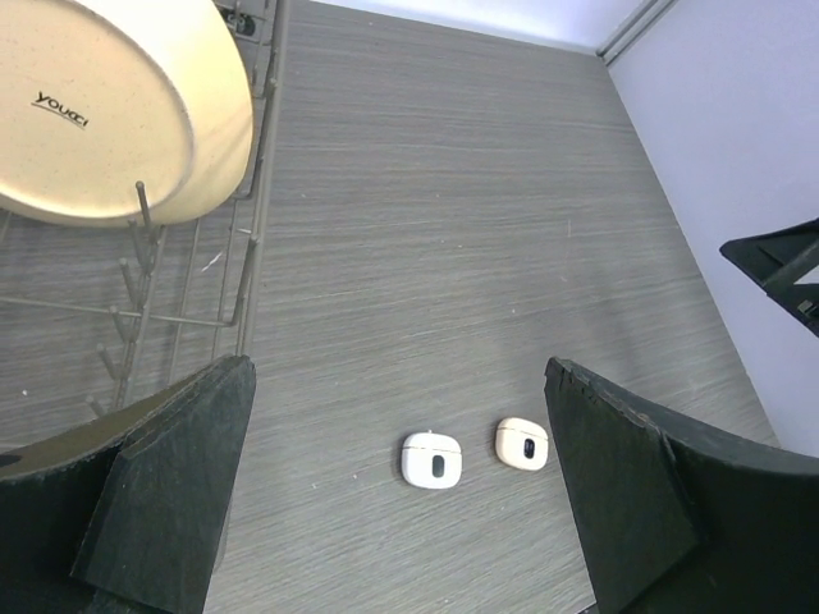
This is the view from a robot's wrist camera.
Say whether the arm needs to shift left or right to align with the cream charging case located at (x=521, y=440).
right
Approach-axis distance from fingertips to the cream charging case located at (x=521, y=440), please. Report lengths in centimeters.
12.0 centimeters
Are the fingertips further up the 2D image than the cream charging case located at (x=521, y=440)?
yes
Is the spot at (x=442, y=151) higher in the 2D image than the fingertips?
yes
